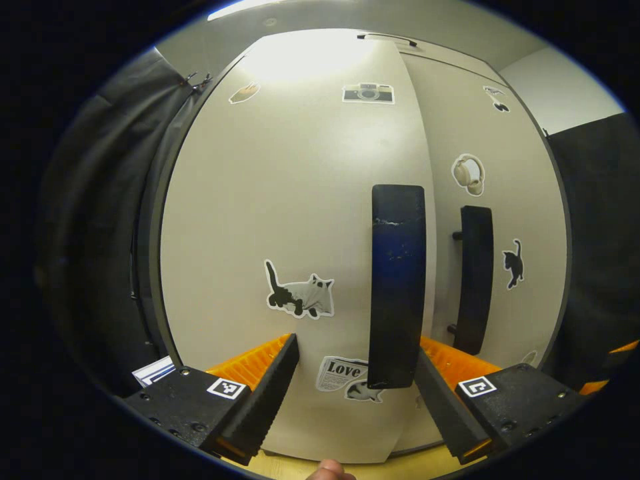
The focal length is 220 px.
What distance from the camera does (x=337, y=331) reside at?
5.40 inches

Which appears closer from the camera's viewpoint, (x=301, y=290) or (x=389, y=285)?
(x=389, y=285)

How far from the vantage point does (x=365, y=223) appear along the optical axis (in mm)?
144

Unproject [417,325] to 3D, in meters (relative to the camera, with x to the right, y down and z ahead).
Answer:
(0.053, 0.054, 0.100)

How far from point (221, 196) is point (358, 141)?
124 millimetres

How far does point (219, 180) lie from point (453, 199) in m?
0.200

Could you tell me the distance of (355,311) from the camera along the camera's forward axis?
5.41 inches

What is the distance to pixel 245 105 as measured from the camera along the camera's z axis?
180 mm

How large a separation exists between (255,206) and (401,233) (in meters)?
0.109

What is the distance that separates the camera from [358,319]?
136mm

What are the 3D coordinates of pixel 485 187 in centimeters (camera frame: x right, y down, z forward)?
(14.7, -5.6, 14.5)

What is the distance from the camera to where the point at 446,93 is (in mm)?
165

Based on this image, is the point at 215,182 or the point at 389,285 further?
the point at 215,182

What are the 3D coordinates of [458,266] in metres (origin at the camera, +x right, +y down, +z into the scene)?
(0.107, 0.023, 0.139)

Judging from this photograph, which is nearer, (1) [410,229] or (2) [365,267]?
(1) [410,229]

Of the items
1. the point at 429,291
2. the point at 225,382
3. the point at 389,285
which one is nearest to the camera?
the point at 225,382

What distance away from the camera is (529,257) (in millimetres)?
128

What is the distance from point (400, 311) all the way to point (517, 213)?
0.540 ft

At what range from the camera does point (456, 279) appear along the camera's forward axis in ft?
0.451

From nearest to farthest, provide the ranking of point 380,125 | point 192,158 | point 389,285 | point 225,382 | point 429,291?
point 225,382
point 389,285
point 429,291
point 380,125
point 192,158

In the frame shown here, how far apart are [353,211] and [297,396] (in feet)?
0.587

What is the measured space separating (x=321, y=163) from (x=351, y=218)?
5.6 cm

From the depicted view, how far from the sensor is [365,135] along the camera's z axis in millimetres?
154
